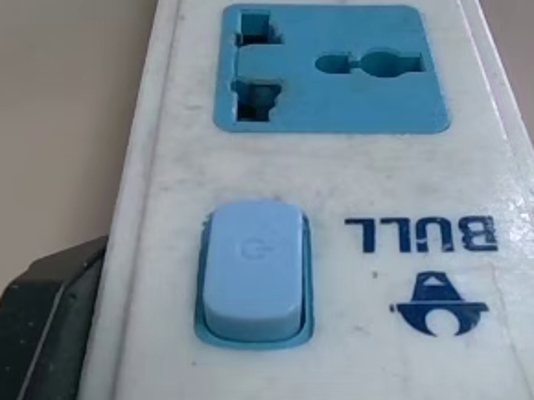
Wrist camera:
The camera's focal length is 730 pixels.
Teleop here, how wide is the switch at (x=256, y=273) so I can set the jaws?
Just about 1.1 cm.
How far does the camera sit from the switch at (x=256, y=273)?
Around 7.9 cm.
